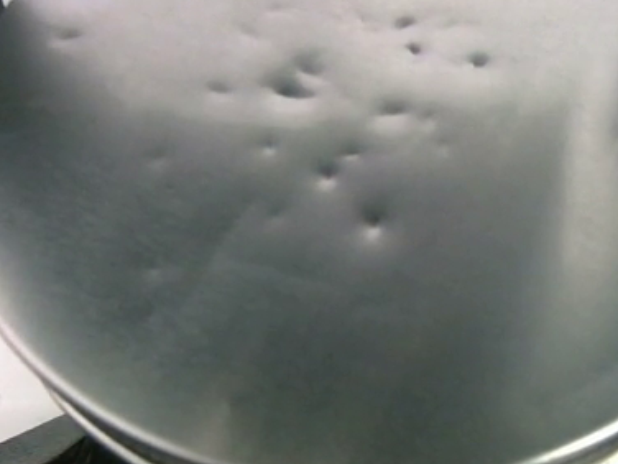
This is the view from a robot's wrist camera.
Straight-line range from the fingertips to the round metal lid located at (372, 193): 9 cm.
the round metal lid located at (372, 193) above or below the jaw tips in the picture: Above.
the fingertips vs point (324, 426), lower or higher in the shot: Higher.
